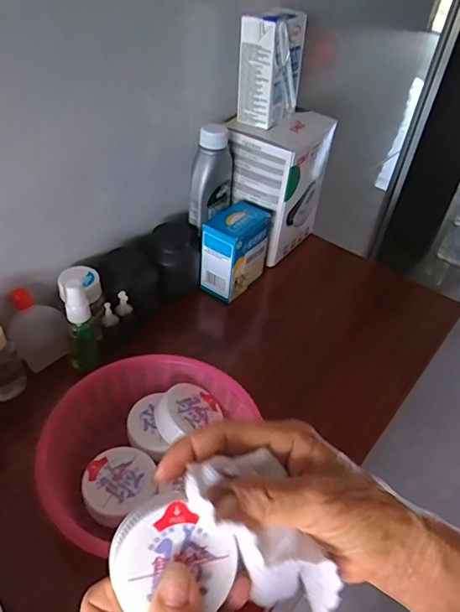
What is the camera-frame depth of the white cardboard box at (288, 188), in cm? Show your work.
Opposite edges: (282, 120), (281, 260)
Actual size across the view ≈ 17.6 cm
Size in the image = √((282 - 281)² + (260 - 120)²) = 140 px
Focal length ≈ 480 px
Distance from the camera = focal length · actual size / size in the image = 480 · 17.6 / 140 = 60.3 cm
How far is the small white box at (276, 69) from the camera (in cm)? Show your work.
Opposite edges: (276, 9), (267, 129)
Actual size across the view ≈ 13.0 cm
Size in the image = √((276 - 267)² + (129 - 9)²) = 120 px
Distance from the camera = focal length · actual size / size in the image = 480 · 13.0 / 120 = 52.0 cm
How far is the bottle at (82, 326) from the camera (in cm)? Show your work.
Opposite edges: (76, 279), (89, 372)
Actual size across the view ≈ 8.8 cm
Size in the image = √((89 - 76)² + (372 - 279)²) = 94 px
Distance from the camera = focal length · actual size / size in the image = 480 · 8.8 / 94 = 44.9 cm
